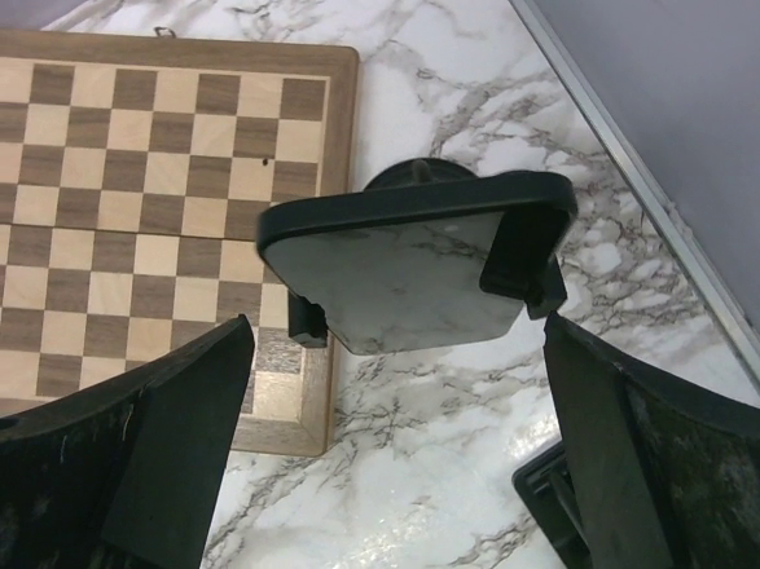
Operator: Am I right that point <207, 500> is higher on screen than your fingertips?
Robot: No.
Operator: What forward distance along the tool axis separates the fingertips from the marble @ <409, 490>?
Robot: It's 1.1 inches.
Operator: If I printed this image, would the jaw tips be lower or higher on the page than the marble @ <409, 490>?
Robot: In the image, the jaw tips appear higher than the marble @ <409, 490>.
